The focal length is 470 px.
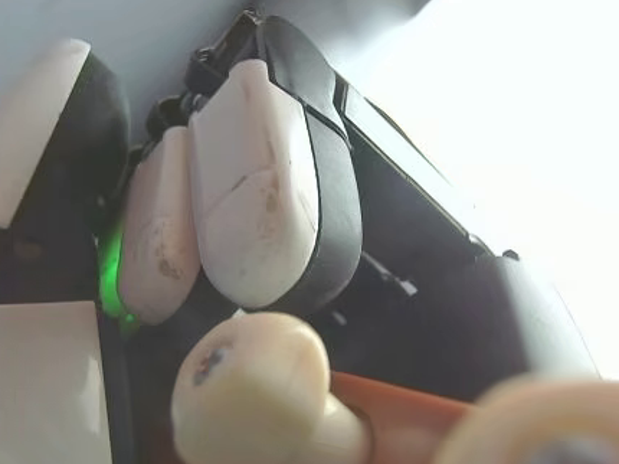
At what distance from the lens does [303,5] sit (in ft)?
1.436

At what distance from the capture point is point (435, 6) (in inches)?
14.69

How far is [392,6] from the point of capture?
15.23 inches

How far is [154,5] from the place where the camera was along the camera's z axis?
37.0 cm

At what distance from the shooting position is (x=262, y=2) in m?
0.469

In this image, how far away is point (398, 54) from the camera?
428 millimetres
